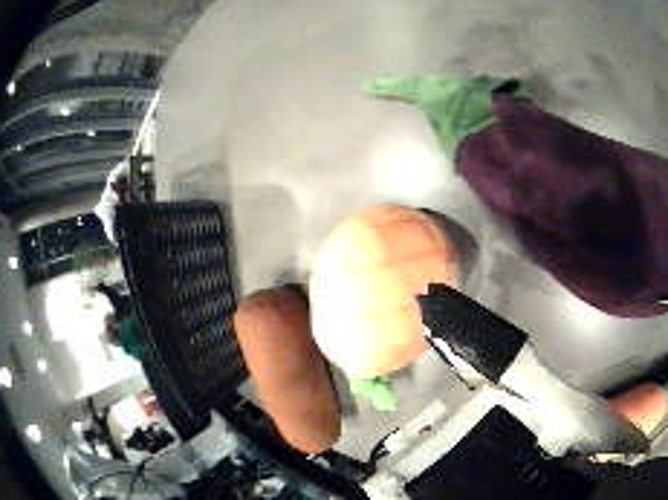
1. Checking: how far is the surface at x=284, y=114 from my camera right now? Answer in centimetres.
approximately 20.0 centimetres
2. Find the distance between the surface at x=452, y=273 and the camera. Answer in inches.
approximately 3.4 inches
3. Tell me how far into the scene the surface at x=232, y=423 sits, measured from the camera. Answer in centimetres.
approximately 47.0 centimetres
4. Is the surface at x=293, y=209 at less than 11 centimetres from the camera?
no
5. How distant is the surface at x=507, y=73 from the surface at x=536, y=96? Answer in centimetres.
approximately 2.5 centimetres
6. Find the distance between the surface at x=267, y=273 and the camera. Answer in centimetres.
approximately 26.5 centimetres
